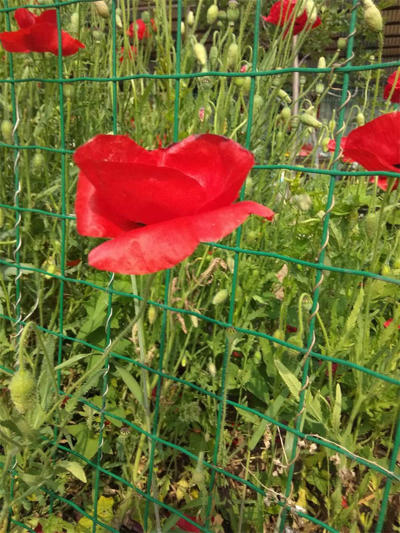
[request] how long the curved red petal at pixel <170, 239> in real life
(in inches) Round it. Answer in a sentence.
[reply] I make the curved red petal at pixel <170, 239> about 3 inches.
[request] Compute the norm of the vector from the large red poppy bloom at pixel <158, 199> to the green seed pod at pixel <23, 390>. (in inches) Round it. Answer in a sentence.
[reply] It's about 7 inches.
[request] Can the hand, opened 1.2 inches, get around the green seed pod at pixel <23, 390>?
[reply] Yes.
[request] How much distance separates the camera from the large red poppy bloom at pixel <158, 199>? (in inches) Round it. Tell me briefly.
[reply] 12 inches or so.
